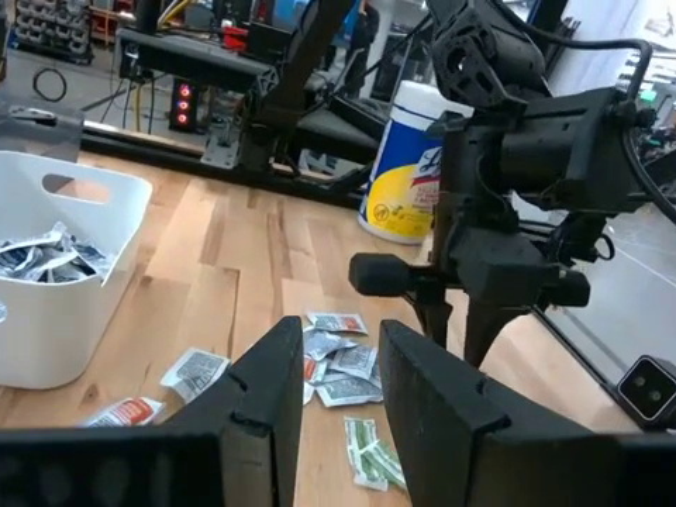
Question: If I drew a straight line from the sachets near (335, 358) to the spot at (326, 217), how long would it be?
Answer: That's roughly 311 mm.

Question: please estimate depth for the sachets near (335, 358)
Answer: Around 362 mm.

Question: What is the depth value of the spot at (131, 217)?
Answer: Estimated at 372 mm.

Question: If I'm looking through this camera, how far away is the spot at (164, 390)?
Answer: Depth: 283 mm.

